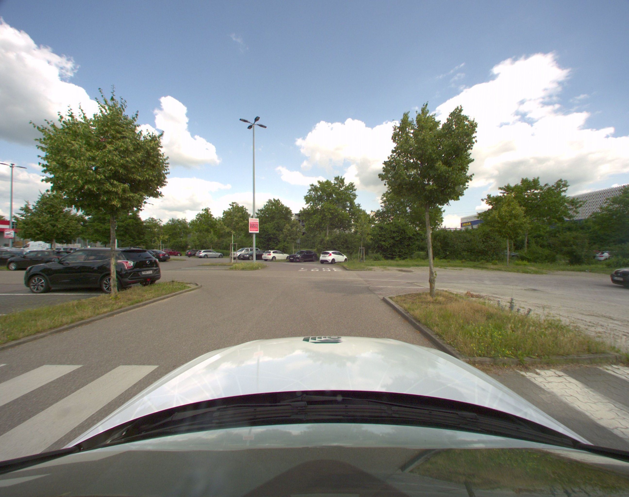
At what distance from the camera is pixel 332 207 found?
137 ft

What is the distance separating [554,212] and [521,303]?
3171 cm

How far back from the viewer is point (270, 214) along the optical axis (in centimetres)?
5228

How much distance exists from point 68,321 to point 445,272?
56.5 feet

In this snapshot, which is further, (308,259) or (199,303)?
(308,259)

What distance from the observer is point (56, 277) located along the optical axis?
323 inches

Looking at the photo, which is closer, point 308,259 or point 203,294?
point 203,294

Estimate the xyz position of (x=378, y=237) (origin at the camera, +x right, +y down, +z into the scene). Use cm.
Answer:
(766, -115, 3017)

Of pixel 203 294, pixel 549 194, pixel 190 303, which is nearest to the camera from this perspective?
pixel 190 303

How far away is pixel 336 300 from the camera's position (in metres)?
6.83

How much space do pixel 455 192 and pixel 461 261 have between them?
18151 millimetres

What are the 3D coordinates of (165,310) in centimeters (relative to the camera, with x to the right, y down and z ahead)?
(-385, 156, 591)

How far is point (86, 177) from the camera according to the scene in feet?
17.4

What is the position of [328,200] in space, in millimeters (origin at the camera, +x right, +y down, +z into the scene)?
(1884, -8920, 45585)

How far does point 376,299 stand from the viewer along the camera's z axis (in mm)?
6834

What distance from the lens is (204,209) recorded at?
7172cm

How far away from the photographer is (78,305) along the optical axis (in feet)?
18.4

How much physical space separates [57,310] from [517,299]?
11911mm

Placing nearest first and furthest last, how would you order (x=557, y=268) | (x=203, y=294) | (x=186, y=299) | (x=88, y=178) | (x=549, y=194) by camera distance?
(x=88, y=178)
(x=186, y=299)
(x=203, y=294)
(x=557, y=268)
(x=549, y=194)

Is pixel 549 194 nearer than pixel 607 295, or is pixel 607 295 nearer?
pixel 607 295

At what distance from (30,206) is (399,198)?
29341 millimetres

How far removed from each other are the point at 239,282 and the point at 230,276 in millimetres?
2606

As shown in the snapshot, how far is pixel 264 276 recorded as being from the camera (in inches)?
498
